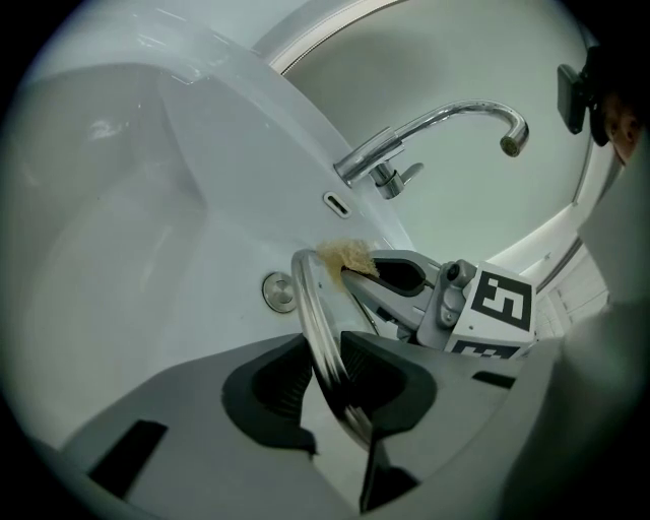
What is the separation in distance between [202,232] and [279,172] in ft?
0.40

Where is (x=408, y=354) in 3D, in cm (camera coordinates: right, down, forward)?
(4.0, 4.6, 6.1)

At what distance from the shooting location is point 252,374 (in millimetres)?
47

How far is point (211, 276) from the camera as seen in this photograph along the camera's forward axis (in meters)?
0.15

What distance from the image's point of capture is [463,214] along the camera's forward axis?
53.3 centimetres

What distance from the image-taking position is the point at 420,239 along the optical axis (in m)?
0.63

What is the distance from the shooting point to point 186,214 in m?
0.14

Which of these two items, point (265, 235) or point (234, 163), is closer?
point (234, 163)

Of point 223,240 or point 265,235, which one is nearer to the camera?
point 223,240

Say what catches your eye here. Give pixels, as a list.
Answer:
- tap (430, 119)
- sink (123, 204)
- glass pot lid (313, 306)

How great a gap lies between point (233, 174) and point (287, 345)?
0.20m

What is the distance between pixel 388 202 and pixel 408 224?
300 mm

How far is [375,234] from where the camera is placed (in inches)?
10.87

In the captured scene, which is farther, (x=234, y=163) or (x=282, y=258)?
(x=282, y=258)

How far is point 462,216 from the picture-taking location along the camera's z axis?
0.54 meters

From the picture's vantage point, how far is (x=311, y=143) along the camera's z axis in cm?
19.1

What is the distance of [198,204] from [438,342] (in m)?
0.30

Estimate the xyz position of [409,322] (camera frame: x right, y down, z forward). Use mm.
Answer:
(80, 60, 128)
